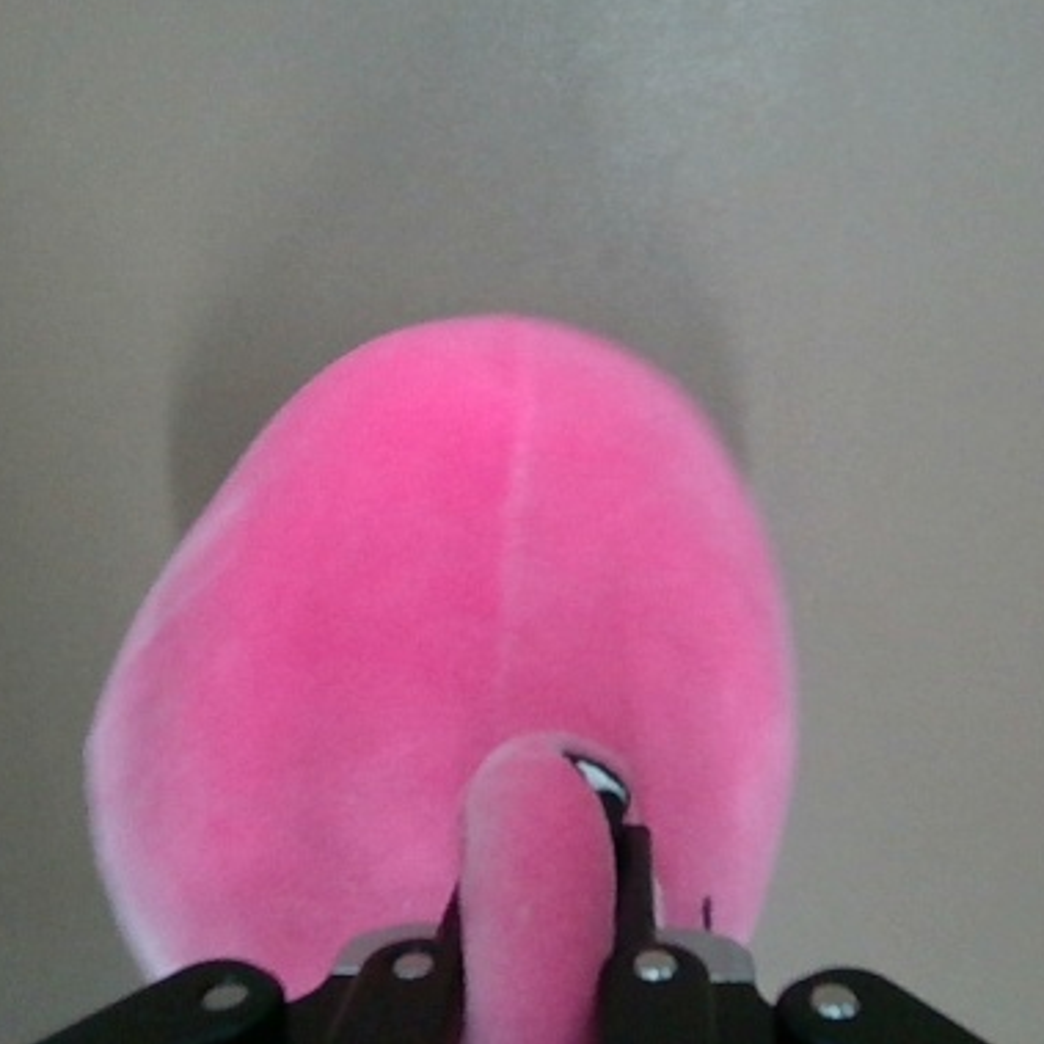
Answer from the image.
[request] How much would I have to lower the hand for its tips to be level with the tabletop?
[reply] 5.3 in
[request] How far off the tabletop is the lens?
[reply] 10.9 in
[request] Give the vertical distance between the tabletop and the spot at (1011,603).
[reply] 0.0 in
